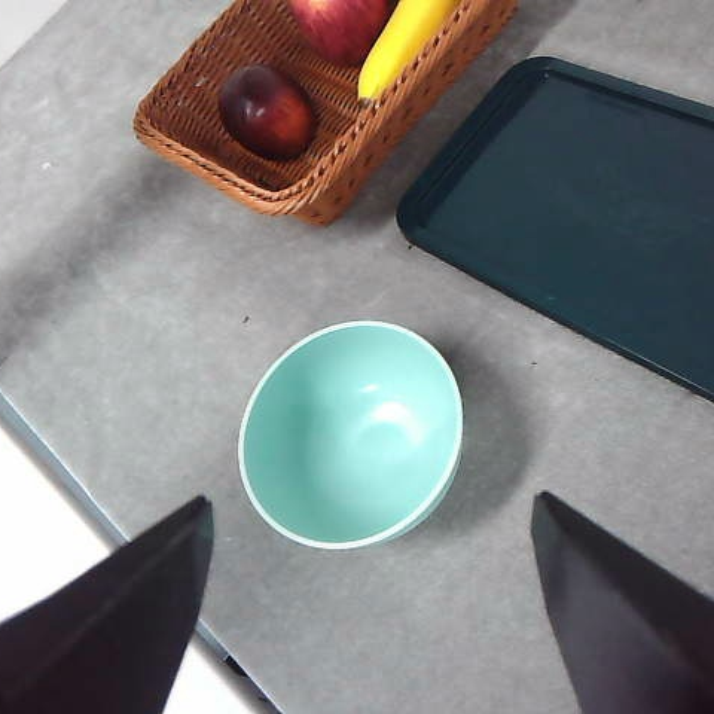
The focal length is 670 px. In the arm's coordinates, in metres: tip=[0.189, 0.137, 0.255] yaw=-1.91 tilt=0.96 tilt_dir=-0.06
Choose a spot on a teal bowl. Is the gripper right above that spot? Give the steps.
Teal bowl: at (351, 432)
Spot straight below the gripper: (546, 662)
Error right in the image ~ -0.094 m
Error up in the image ~ 0.122 m
Image right, in the arm's axes = (cos(yaw), sin(yaw)) = (cos(-1.91), sin(-1.91)) = (-0.333, -0.943)
Image up, in the arm's axes = (-sin(yaw), cos(yaw)) = (0.943, -0.333)
Move = error right * image right + error up * image up = -0.094 * (-0.333, -0.943) + 0.122 * (0.943, -0.333) = (0.146, 0.048) m
New position = tip + move = (0.189, 0.137) + (0.146, 0.048) = (0.335, 0.185) m
Length of the move = sqrt(0.146**2 + 0.048**2) = 0.154 m
Lined up (within 0.02 m)? 0.154 >= 0.02, so no
